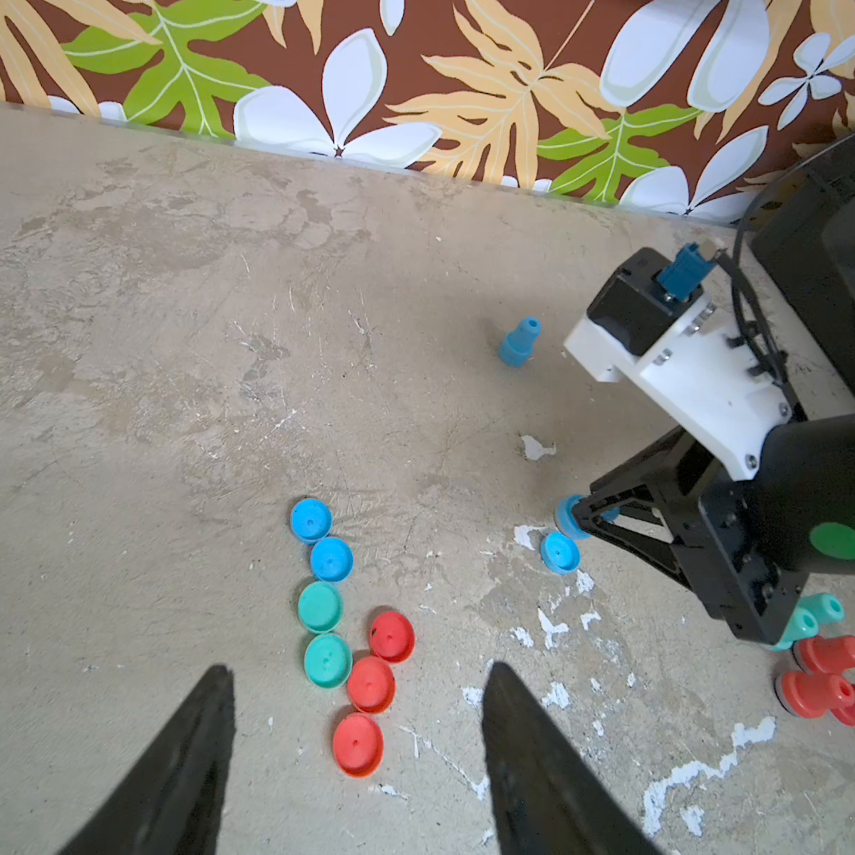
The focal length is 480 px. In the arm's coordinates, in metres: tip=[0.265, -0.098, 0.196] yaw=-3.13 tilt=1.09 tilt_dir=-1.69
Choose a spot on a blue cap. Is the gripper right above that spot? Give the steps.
Blue cap: at (560, 550)
Spot straight below the gripper: (276, 741)
Gap right in the picture: about 0.186 m
Gap up in the picture: about 0.108 m
Picture right, in the arm's axes = (cos(yaw), sin(yaw)) = (cos(-3.13), sin(-3.13)) = (-1.000, -0.012)
Picture up, in the arm's axes = (-sin(yaw), cos(yaw)) = (0.012, -1.000)
Move = gap right * picture right + gap up * picture up = 0.186 * (-1.000, -0.012) + 0.108 * (0.012, -1.000) = (-0.185, -0.110) m
New position = tip + move = (0.265, -0.098) + (-0.185, -0.110) = (0.080, -0.208) m
Distance to move = sqrt((-0.185)^2 + (-0.110)^2) = 0.215 m
Lined up (within 0.02 m)? 0.215 >= 0.02, so no
